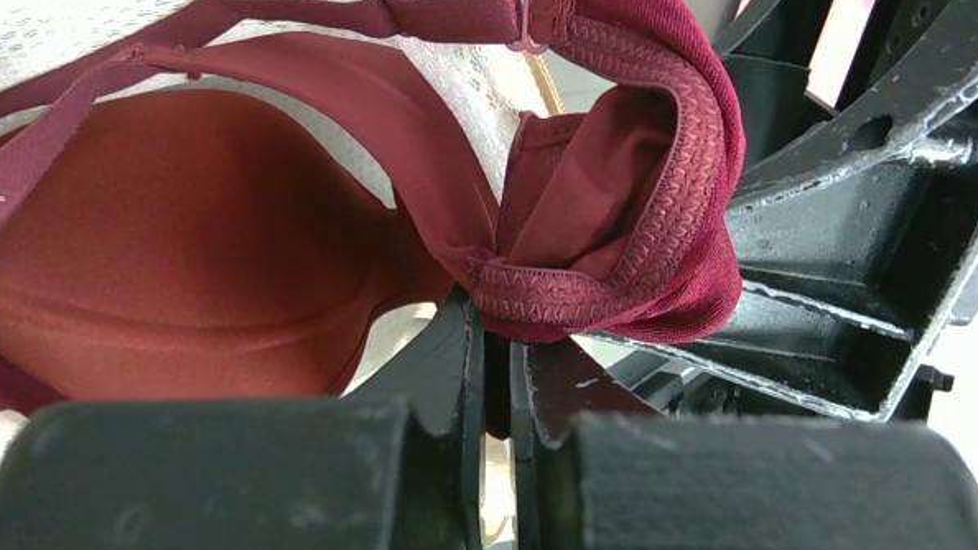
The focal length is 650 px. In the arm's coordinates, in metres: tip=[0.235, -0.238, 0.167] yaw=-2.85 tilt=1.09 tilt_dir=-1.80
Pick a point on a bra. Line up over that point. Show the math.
Bra: at (165, 244)
Spot straight below the gripper: (498, 288)
Offset right in the picture ~ -0.043 m
Offset up in the picture ~ 0.008 m
Picture right, in the arm's axes = (cos(yaw), sin(yaw)) = (cos(-2.85), sin(-2.85)) = (-0.958, -0.287)
Picture up, in the arm's axes = (-sin(yaw), cos(yaw)) = (0.287, -0.958)
Move = offset right * picture right + offset up * picture up = -0.043 * (-0.958, -0.287) + 0.008 * (0.287, -0.958) = (0.043, 0.005) m
New position = tip + move = (0.235, -0.238) + (0.043, 0.005) = (0.278, -0.233) m
Length of the move = sqrt(0.043**2 + 0.005**2) = 0.043 m
Lined up before moving (within 0.02 m)? 0.043 >= 0.02, so no
